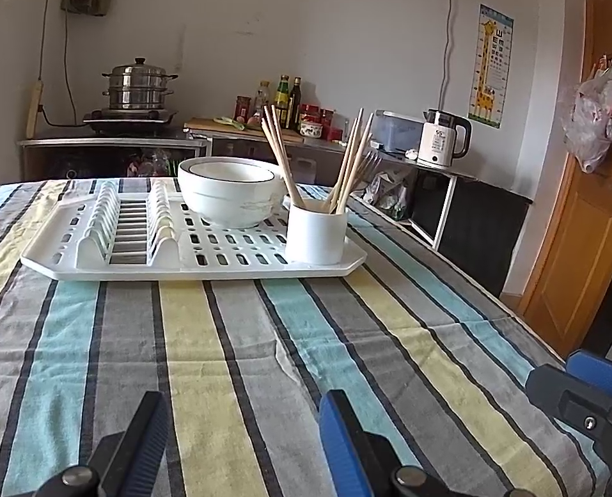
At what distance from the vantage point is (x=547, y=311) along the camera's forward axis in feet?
5.88

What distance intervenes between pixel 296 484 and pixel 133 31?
6.275 ft

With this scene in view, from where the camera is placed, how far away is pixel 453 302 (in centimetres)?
45.3

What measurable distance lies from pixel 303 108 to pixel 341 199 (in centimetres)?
142.2

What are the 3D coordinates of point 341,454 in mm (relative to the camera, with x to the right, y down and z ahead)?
(11, 51, 90)

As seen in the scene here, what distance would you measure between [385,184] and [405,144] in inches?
8.51

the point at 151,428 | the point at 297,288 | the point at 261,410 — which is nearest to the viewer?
the point at 151,428

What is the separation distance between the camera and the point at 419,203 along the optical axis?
1944 mm

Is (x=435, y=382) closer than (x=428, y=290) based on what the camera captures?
Yes

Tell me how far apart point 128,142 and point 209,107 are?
22.57 inches

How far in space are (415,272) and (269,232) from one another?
20.3cm

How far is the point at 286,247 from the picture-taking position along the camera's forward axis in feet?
1.51

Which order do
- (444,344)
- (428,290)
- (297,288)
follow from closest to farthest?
(444,344) → (297,288) → (428,290)

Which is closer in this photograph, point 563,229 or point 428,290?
point 428,290

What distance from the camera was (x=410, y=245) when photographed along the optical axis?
0.61 meters

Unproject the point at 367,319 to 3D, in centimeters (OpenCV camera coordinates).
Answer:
(6.1, 6.8, 37.7)

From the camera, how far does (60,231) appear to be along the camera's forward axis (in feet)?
1.37

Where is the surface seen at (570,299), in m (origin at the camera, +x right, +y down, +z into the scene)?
(1.270, 0.189, 1.555)

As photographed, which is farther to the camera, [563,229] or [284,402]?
[563,229]

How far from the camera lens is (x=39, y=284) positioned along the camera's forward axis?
0.32 m

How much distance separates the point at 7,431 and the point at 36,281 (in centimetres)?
19.8

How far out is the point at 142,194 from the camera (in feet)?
1.92

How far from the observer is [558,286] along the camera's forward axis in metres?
1.74
